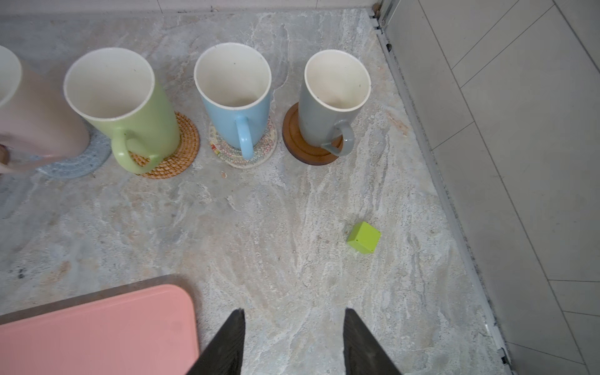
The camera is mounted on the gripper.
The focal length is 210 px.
- the light green mug located at column 139, row 116 grip opening: 8 cm.
- the small lime-green cube z-depth: 28 cm.
- the light green mug located at column 139, row 116 to the woven rattan round located at column 182, row 152 dist: 10 cm.
- the blue-grey knit round located at column 71, row 164 to the small lime-green cube located at column 364, row 242 dist: 41 cm.
- distance the light blue mug located at column 240, row 119 to the dark wooden disc located at column 298, row 148: 12 cm.
